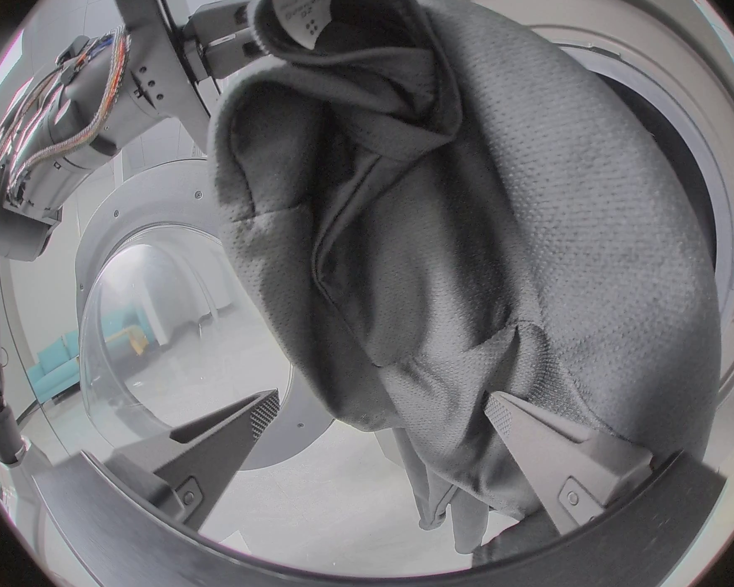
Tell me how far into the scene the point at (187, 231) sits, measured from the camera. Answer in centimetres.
19.4
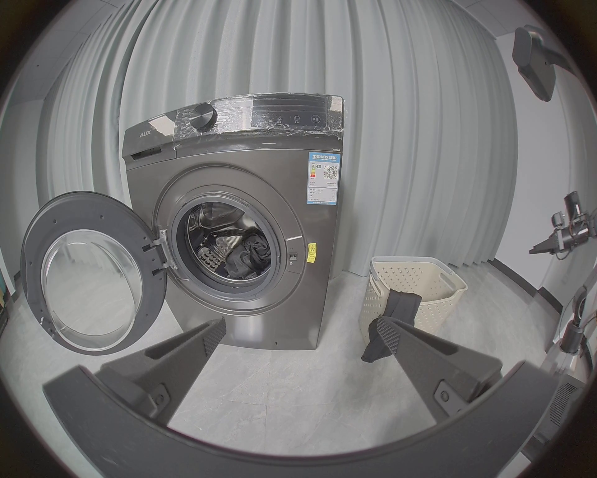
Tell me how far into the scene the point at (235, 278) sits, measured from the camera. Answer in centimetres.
53.9
